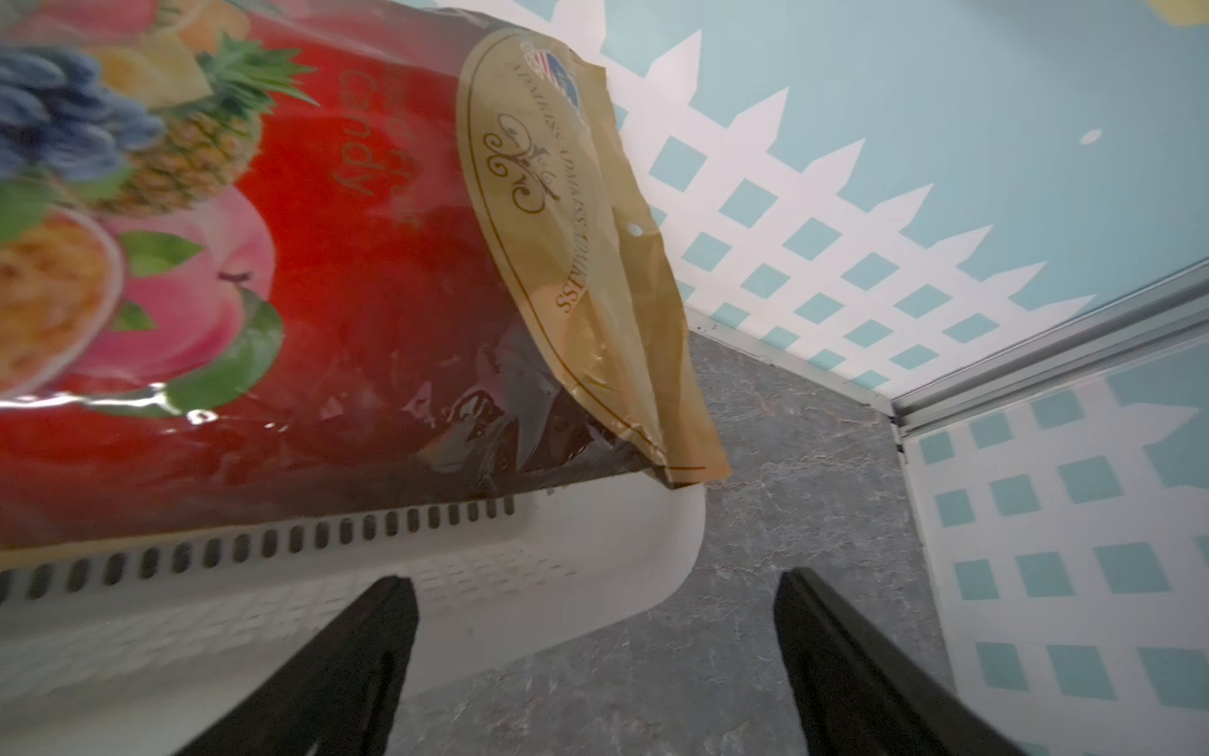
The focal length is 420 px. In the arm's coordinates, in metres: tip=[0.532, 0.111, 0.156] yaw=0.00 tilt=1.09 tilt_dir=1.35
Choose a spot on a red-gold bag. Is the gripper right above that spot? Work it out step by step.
Red-gold bag: at (342, 300)
Where the gripper would land: (542, 622)
Gap right in the picture ≈ -0.072 m
Gap up in the picture ≈ 0.067 m
Picture right, in the arm's axes = (cos(yaw), sin(yaw)) = (cos(0.00), sin(0.00)) = (1.000, 0.000)
Picture up, in the arm's axes = (-sin(yaw), cos(yaw)) = (0.000, 1.000)
Move = gap right × picture right + gap up × picture up = -0.072 × (1.000, 0.000) + 0.067 × (0.000, 1.000) = (-0.072, 0.067) m
Target = tip + move = (0.532, 0.111) + (-0.072, 0.067) = (0.460, 0.178) m
Distance to move = √((-0.072)² + 0.067²) = 0.098 m
Lined up (within 0.02 m)? 0.098 ≥ 0.02, so no
